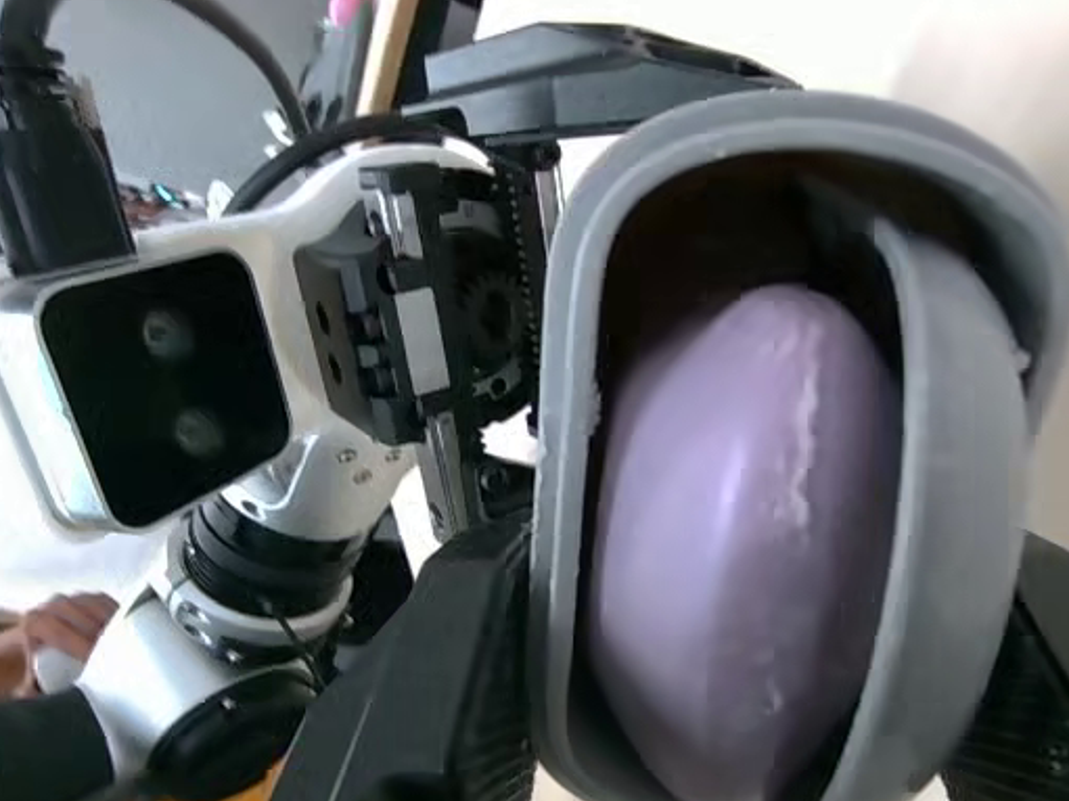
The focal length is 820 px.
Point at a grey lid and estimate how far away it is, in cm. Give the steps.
Pixel: (944, 532)
Opposite edges: (541, 447), (1021, 481)
Size in pixels = √((1021 - 541)² + (481 - 447)²) = 481 px
True size ≈ 3.7 cm
Depth = focal length × true size / size in pixels = 820 × 3.7 / 481 = 6.3 cm
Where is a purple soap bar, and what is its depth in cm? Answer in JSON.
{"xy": [754, 431], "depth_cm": 5.8}
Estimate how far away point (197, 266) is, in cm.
13.5
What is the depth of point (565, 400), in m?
0.064
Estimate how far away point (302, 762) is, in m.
0.060
